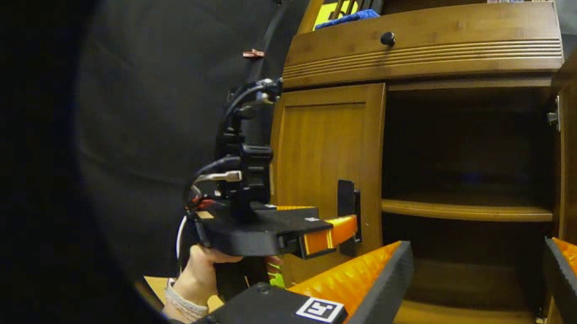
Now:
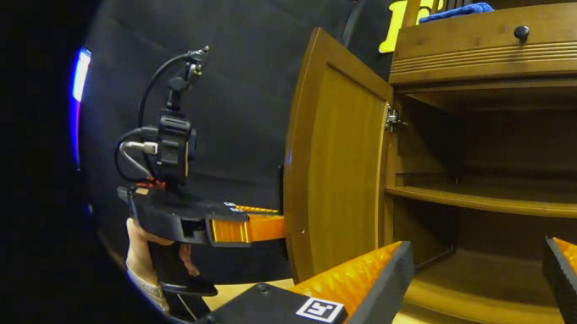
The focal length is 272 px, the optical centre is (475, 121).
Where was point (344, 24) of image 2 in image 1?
[265, 28]
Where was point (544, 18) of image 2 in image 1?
[414, 23]
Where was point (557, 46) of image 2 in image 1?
[421, 50]
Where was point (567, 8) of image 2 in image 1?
[438, 13]
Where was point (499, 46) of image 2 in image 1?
[370, 51]
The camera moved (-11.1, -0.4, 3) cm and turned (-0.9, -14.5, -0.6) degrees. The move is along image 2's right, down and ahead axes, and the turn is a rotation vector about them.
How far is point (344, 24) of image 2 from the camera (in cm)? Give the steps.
Same point in image 1: (265, 28)
Lens distortion: too large to triangulate
Depth by eye ≈ 121.6 cm
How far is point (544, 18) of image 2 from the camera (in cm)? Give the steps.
Same point in image 1: (414, 23)
Lens distortion: too large to triangulate
Depth by eye ≈ 42.7 cm
